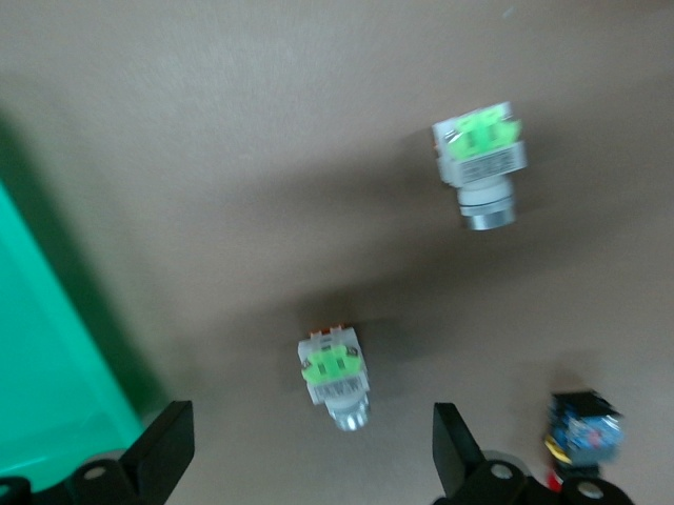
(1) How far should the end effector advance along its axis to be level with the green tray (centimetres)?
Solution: 9.6 centimeters
